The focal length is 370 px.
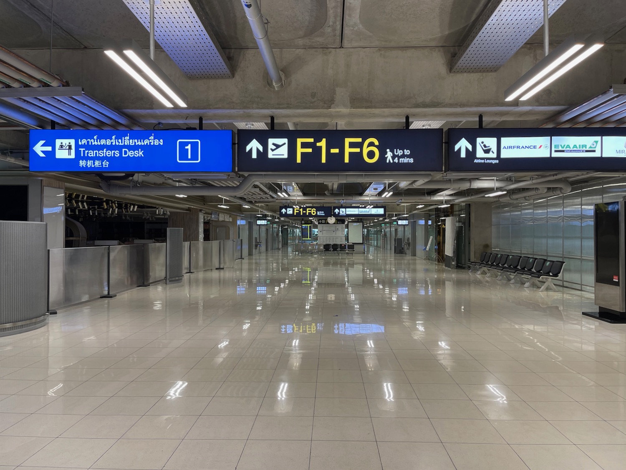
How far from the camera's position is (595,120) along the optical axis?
5668 mm

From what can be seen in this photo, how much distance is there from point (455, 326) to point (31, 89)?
24.3 ft

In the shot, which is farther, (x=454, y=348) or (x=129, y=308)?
(x=129, y=308)

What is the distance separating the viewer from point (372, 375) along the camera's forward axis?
4539 millimetres

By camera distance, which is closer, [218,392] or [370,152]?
[218,392]

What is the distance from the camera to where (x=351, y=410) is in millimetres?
3602

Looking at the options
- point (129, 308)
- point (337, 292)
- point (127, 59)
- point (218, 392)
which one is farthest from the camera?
point (337, 292)

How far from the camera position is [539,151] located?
192 inches

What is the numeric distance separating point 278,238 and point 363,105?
1779 inches

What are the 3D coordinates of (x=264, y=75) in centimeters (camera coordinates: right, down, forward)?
(-72, -237, 553)

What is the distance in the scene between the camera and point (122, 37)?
5207mm

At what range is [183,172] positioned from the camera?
5102 mm

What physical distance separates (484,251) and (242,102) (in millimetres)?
16399

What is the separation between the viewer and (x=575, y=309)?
8.89 m

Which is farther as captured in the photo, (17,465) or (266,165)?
(266,165)

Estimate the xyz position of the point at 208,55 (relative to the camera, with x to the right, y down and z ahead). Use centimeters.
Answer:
(-140, -240, 498)

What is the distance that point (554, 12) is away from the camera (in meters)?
4.23

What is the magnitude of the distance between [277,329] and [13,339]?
14.2 ft

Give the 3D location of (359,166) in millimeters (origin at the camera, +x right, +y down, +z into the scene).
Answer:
(629, -912, 4984)

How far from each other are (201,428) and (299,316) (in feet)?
15.5

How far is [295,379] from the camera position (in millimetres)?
4406

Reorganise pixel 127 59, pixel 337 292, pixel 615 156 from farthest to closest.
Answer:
pixel 337 292 > pixel 615 156 > pixel 127 59

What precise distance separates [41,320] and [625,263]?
1140 cm
